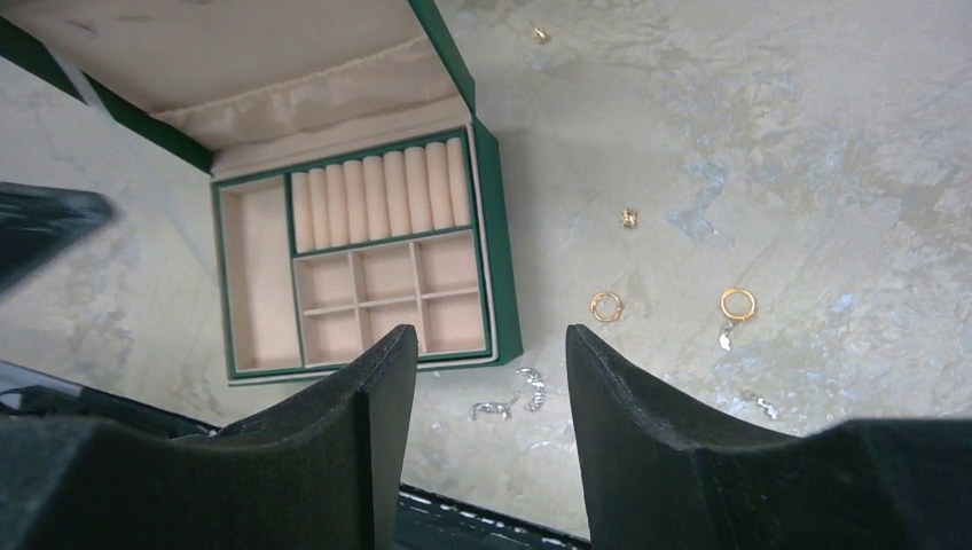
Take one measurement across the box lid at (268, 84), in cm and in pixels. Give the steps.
Actual size ≈ 25.1 cm
Edges: (55, 84), (472, 84)
Size in pixels = 472 − 55 = 417 px
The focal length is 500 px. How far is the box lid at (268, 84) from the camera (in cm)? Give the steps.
Depth = focal length × actual size ÷ size in pixels = 500 × 25.1 ÷ 417 = 30.1 cm
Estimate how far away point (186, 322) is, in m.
0.475
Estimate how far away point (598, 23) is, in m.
0.376
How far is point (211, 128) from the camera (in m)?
0.361
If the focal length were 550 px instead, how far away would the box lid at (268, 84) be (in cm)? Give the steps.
Depth = focal length × actual size ÷ size in pixels = 550 × 25.1 ÷ 417 = 33.1 cm
